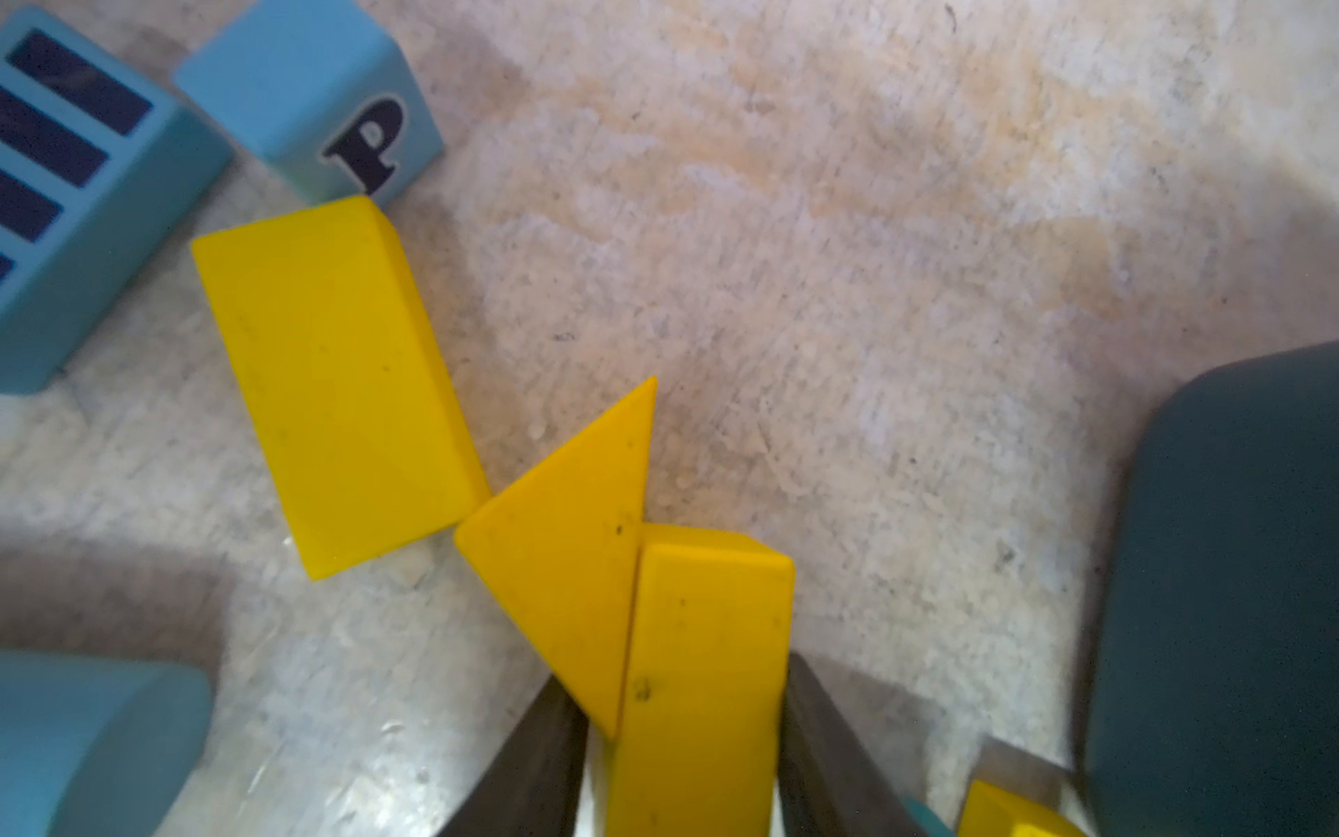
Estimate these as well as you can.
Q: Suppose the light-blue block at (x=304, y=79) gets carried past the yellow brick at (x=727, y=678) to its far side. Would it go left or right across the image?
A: right
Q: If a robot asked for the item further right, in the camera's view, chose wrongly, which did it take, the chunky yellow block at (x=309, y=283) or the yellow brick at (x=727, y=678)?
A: the chunky yellow block
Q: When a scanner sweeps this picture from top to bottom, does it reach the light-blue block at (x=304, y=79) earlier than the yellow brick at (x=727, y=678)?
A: yes
